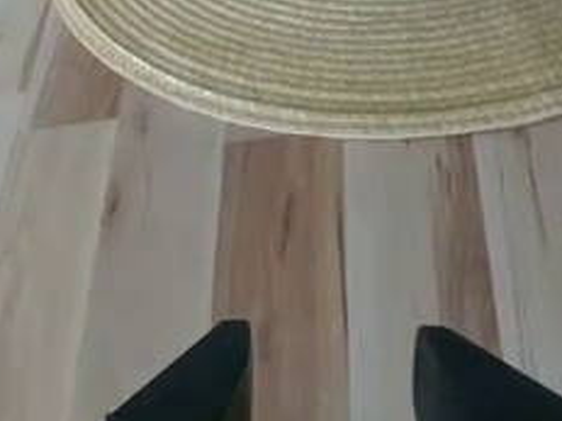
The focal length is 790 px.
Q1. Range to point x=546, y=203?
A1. 250 millimetres from the camera.

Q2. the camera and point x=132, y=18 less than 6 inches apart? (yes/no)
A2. no

